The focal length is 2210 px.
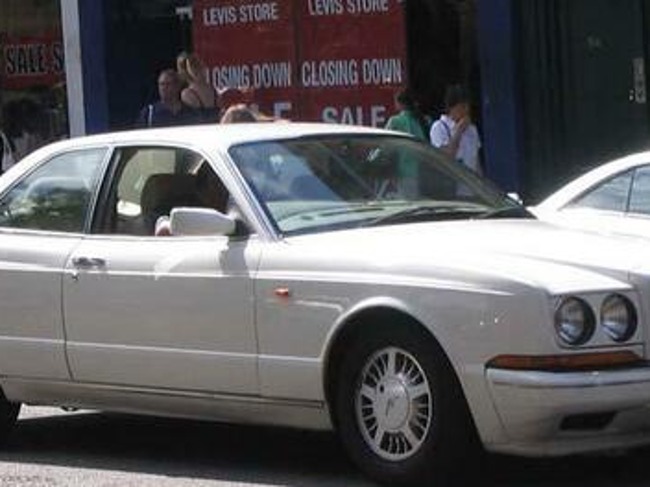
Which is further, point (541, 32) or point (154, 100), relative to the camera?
point (154, 100)

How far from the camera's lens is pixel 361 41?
2258cm

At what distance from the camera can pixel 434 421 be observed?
9.01 metres

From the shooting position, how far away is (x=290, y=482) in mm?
9737

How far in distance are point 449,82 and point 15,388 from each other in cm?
1170

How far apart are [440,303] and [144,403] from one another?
6.46 feet

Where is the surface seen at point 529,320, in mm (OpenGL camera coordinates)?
(806, -302, -8719)

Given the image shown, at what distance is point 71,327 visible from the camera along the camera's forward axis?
34.4 ft

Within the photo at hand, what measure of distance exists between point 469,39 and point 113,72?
4.82 m

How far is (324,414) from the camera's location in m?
9.54

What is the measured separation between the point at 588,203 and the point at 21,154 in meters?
14.3

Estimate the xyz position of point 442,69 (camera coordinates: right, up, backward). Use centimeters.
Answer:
(117, 175, -2208)

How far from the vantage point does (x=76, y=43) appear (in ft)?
82.2

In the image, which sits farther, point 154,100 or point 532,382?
point 154,100

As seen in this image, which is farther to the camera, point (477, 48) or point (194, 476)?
point (477, 48)

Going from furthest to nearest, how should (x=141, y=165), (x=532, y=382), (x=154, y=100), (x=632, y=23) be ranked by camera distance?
(x=154, y=100)
(x=632, y=23)
(x=141, y=165)
(x=532, y=382)

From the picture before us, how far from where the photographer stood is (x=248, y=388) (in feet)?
32.0

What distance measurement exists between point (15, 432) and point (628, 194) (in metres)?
3.97

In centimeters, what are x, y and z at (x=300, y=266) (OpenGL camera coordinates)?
(-11, -10, -951)

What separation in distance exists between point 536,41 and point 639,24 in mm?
1095

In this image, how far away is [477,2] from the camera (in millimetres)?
21454

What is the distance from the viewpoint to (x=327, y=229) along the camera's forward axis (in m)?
9.79

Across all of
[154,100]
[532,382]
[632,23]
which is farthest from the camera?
[154,100]
